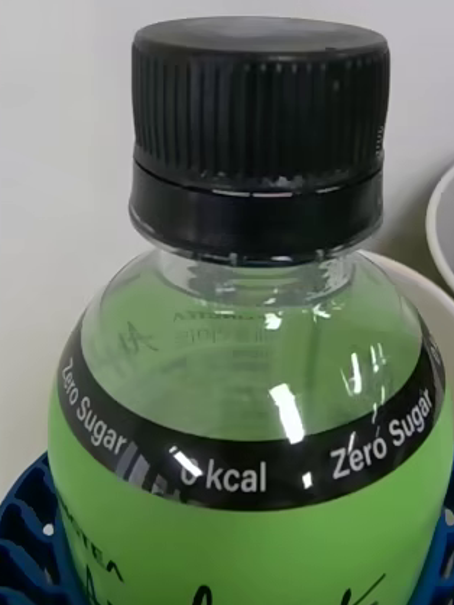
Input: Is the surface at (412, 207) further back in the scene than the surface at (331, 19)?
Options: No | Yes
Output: Yes
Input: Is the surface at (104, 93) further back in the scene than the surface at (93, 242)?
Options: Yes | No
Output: No
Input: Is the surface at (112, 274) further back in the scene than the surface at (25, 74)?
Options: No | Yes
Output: Yes
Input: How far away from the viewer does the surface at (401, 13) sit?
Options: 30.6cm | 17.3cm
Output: 30.6cm
